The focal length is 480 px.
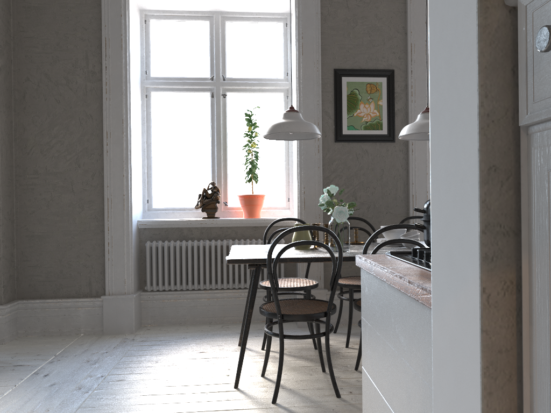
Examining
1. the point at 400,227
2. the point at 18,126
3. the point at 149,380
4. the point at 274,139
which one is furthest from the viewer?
the point at 18,126

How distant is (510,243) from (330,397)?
6.97 ft

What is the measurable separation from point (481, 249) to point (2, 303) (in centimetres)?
391

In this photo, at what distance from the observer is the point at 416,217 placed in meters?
3.90

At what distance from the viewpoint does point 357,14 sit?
4029 millimetres

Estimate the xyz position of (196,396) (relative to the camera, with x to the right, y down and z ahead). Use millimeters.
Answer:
(-532, 1018, 2550)

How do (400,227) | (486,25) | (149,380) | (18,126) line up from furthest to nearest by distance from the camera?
(18,126)
(149,380)
(400,227)
(486,25)

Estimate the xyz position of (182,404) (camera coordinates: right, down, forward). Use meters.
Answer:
(-0.59, 1.02, 2.45)

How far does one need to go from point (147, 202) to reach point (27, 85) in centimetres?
131

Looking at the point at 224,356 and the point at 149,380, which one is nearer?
the point at 149,380

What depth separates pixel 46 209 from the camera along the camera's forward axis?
12.5 feet

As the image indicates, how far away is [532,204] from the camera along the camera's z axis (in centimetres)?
58

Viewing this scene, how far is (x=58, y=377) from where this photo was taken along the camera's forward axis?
2.86 m

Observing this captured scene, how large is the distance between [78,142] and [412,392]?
3.54 meters

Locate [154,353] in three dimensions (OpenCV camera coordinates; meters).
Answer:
(-0.98, 1.02, 3.30)

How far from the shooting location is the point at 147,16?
14.0ft

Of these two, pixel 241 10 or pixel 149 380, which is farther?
pixel 241 10

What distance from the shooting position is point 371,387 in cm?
142

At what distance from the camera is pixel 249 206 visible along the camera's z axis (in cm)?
412

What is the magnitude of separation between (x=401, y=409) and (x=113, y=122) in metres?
3.39

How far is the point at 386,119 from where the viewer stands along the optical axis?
405cm

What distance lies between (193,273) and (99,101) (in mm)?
1614

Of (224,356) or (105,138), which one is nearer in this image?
(224,356)
